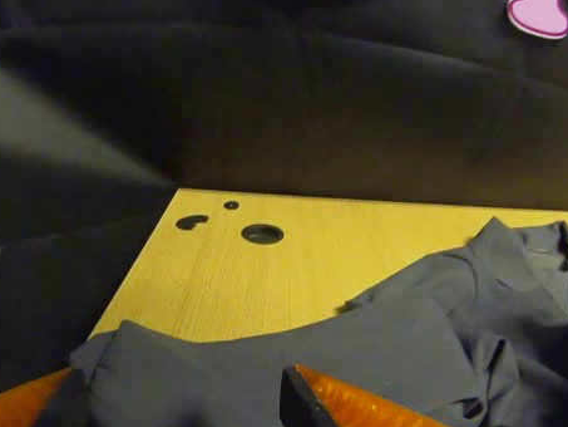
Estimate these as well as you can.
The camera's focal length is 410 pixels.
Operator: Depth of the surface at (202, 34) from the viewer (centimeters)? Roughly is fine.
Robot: Approximately 44 centimeters.
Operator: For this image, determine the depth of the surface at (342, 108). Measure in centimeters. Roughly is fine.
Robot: Approximately 52 centimeters.
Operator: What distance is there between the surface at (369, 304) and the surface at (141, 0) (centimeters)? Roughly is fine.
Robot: Approximately 46 centimeters.
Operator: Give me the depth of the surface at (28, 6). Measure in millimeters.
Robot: Approximately 370 millimeters.
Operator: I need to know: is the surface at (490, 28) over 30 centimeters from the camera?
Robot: Yep.
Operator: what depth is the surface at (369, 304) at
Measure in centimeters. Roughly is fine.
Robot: Approximately 37 centimeters.
